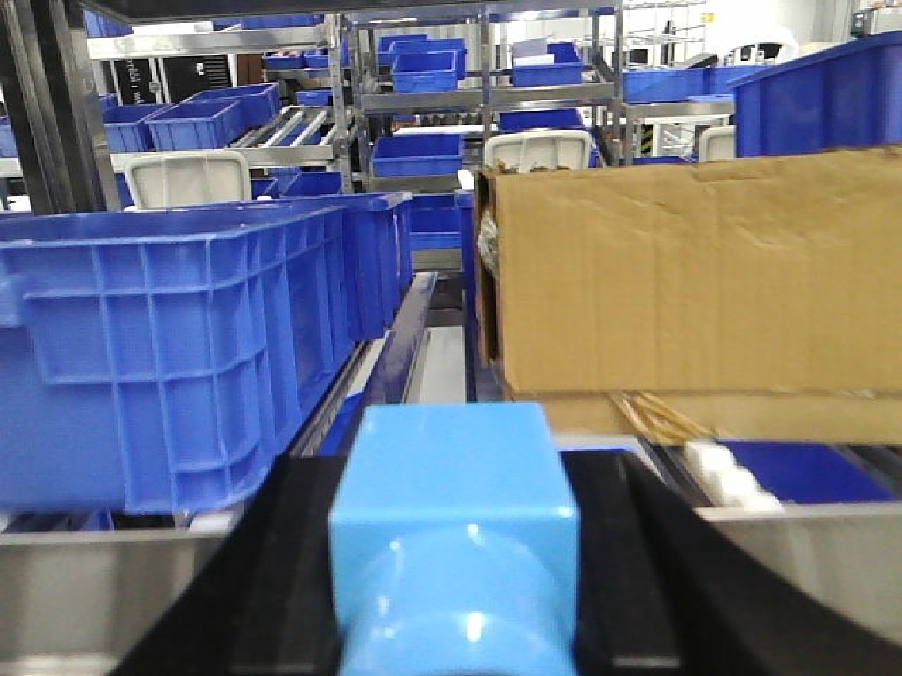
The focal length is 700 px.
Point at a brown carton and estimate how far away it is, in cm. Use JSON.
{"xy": [691, 275], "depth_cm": 45.7}
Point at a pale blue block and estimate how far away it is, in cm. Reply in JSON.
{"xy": [455, 535], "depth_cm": 8.4}
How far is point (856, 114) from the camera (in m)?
0.72
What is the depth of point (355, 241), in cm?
78.7
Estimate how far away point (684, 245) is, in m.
0.46
